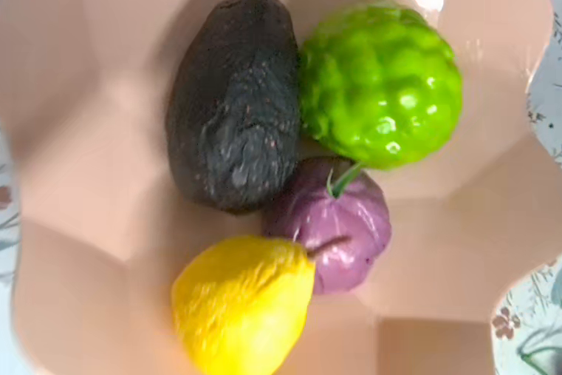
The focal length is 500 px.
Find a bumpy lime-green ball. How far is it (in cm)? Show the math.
Position in the image: (378, 75)
Opposite edges: (300, 90), (461, 82)
Apparent size = √((461 - 300)² + (90 - 82)²) = 161 px
Physical size ≈ 6.4 cm
Distance from the camera = focal length × physical size / apparent size = 500 × 6.4 / 161 = 19.9 cm
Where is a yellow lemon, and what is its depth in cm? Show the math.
Position in the image: (241, 294)
Opposite edges: (171, 293), (303, 324)
Apparent size = √((303 - 171)² + (324 - 293)²) = 136 px
Physical size ≈ 5.1 cm
Distance from the camera = focal length × physical size / apparent size = 500 × 5.1 / 136 = 18.8 cm
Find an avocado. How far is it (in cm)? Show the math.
Position in the image: (230, 118)
Opposite edges: (168, 102), (298, 102)
Apparent size = 298 - 168 = 130 px
Physical size ≈ 5.3 cm
Distance from the camera = focal length × physical size / apparent size = 500 × 5.3 / 130 = 20.4 cm
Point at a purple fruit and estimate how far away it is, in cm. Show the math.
Position in the image: (339, 226)
Opposite edges: (285, 188), (373, 261)
Apparent size = √((373 - 285)² + (261 - 188)²) = 114 px
Physical size ≈ 4.7 cm
Distance from the camera = focal length × physical size / apparent size = 500 × 4.7 / 114 = 20.6 cm
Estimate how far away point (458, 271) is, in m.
0.243
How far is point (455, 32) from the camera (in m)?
0.248
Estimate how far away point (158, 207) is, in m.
0.223
